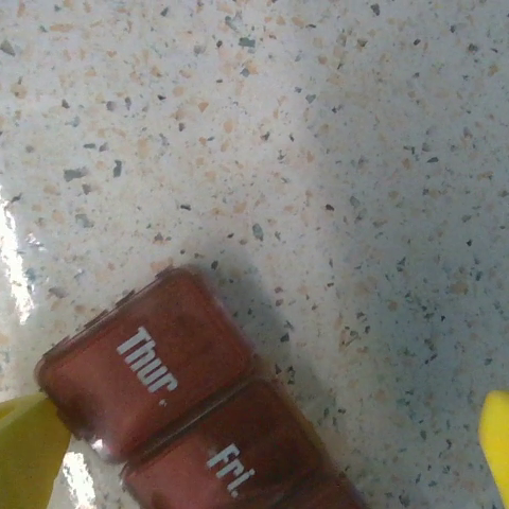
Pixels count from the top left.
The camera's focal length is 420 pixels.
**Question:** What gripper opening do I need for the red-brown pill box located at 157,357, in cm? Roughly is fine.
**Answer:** Around 3 centimeters across.

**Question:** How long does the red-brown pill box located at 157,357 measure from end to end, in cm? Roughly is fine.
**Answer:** I'd put the red-brown pill box located at 157,357 at 4 centimeters.

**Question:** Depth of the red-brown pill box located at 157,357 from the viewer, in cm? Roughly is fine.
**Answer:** The depth is 9 centimeters.

